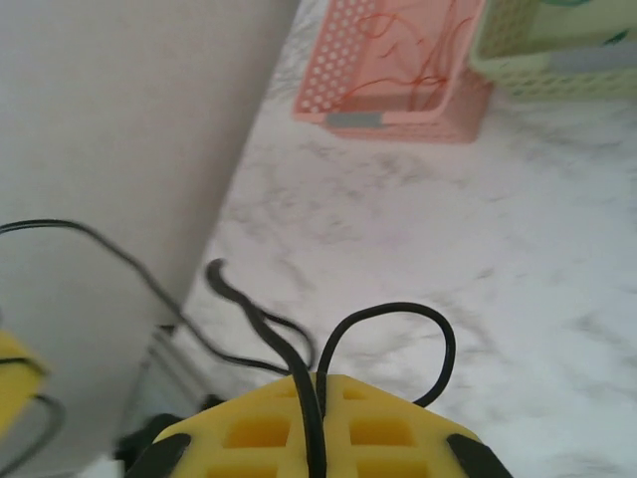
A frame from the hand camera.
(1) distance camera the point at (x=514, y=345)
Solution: Approximately 32.6 centimetres.
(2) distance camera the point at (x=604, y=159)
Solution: Approximately 31.6 centimetres.
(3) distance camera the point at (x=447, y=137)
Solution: Approximately 39.5 centimetres.
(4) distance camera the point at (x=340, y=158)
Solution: Approximately 51.8 centimetres.
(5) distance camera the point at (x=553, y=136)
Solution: Approximately 34.7 centimetres.
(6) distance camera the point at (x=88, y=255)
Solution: Approximately 60.5 centimetres.
